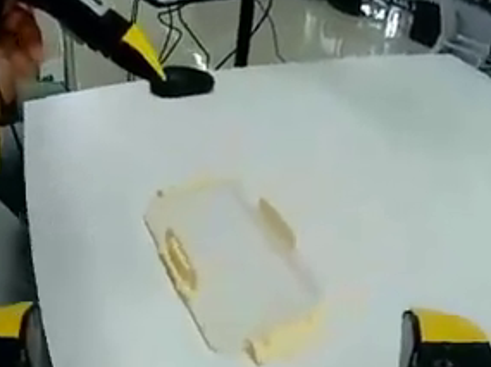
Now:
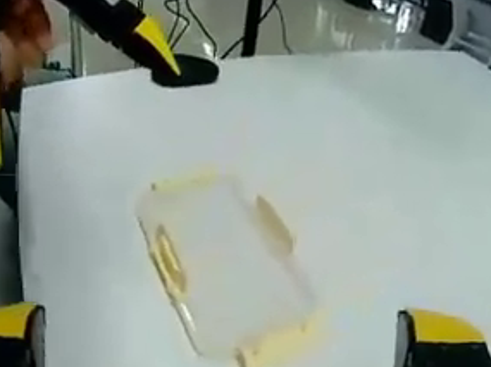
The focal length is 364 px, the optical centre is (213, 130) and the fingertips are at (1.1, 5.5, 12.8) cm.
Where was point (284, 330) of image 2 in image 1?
[291, 321]
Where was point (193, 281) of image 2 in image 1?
[204, 280]
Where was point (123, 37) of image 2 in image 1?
[111, 46]
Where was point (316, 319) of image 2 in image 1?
[320, 311]
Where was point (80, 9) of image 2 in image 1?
[70, 21]
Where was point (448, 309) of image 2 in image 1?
[451, 308]
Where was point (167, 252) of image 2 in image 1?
[177, 253]
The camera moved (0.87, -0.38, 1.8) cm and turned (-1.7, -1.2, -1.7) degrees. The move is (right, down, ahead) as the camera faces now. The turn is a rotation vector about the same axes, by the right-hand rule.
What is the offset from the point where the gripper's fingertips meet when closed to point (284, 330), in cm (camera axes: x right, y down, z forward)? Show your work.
Same point in image 1: (291, 321)
Lens distortion: significant, but it mostly cancels in the depth
With the camera's turn undone = (291, 321) rotated by (1.7, 1.2, 1.7) degrees = (292, 311)
Disparity in y = 311 - 330 = -19 px
Pixels from centre = 311 - 130 = 181 px
Depth = (focal length * move down - pixels from centre * move ahead) / disparity = (364 * (-0.38) - 181 * 1.8) / (-19) = (-138.32 - 325.8) / (-19) = -464.12 / (-19) = 24.4 cm
Right of the camera ≈ 5.4 cm
Down from the camera ≈ 15.2 cm
Offset = (right, down, depth) - fingertips = (5.4, 15.2, 24.4) - (1.1, 5.5, 12.8) = (4.3, 9.7, 11.6) cm
If I closed now, would that point be between the fingertips? no
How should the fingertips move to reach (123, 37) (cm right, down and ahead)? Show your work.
Same point in image 1: (111, 46)
Lens distortion: too large to triangulate
Depth ≈ 24.1 cm
Right of the camera ≈ -6.2 cm
Down from the camera ≈ -6.5 cm
Offset = (right, down, depth) - fingertips = (-6.2, -6.5, 24.1) - (1.1, 5.5, 12.8) = (-7.3, -12.0, 11.3) cm
If I closed now, would that point be between the fingertips? no
